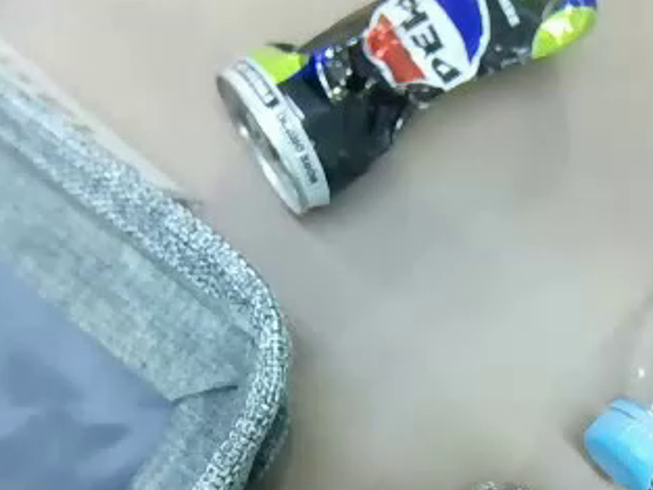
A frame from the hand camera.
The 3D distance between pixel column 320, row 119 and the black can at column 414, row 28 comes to 0.045 m.
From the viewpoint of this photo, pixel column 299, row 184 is 0.243 m away.
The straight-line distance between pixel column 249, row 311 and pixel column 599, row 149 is 0.173 m.
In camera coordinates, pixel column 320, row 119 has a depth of 0.230 m.
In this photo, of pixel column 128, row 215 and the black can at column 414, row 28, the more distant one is the black can at column 414, row 28.
